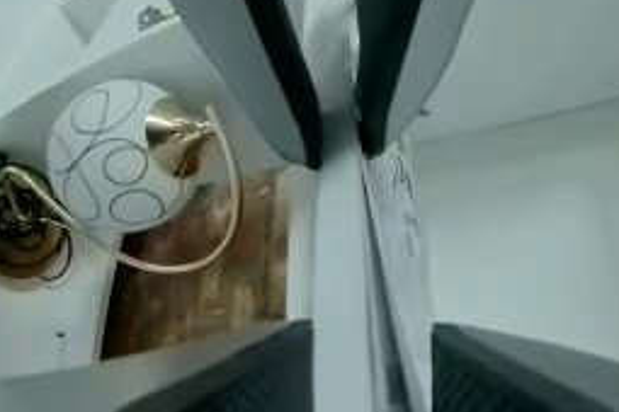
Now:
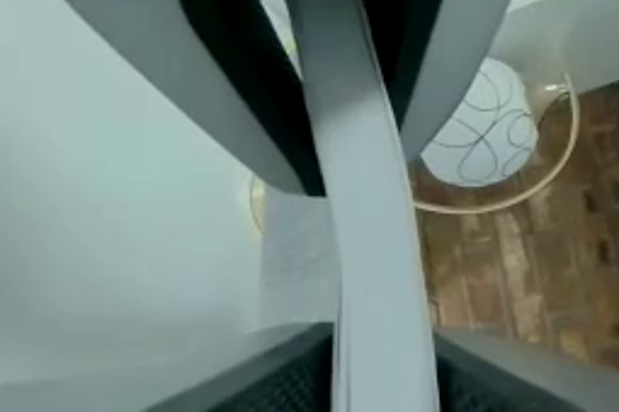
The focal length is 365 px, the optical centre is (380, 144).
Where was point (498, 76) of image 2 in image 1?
[122, 97]
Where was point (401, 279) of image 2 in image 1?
moved
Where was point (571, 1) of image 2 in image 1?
hidden
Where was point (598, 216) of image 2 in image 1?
hidden
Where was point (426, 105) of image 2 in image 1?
moved
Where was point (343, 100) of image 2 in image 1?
moved
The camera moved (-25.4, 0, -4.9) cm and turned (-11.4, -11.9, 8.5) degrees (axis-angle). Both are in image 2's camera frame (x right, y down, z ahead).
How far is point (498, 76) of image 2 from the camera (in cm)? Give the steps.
Same point in image 1: (122, 97)
Lens distortion: too large to triangulate
Depth by eye ≈ 31.6 cm
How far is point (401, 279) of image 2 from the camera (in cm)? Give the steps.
Same point in image 1: it moved, so can't triangulate
Depth by eye ≈ 7.0 cm
